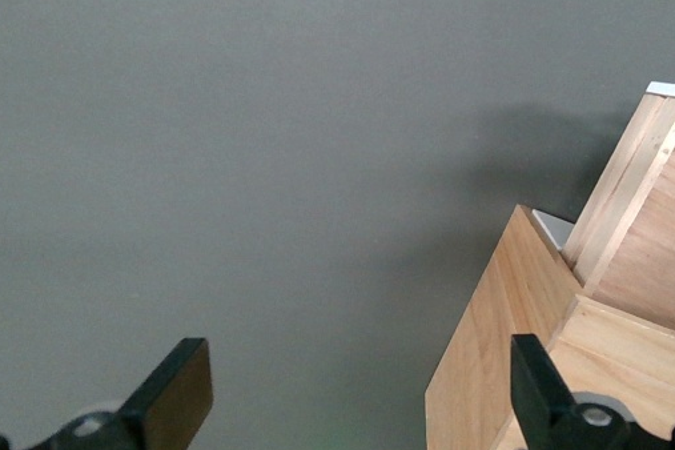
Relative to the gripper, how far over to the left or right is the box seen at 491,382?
90 mm right
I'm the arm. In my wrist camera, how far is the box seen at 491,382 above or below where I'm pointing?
134 mm down
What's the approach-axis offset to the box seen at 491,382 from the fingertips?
~255 mm
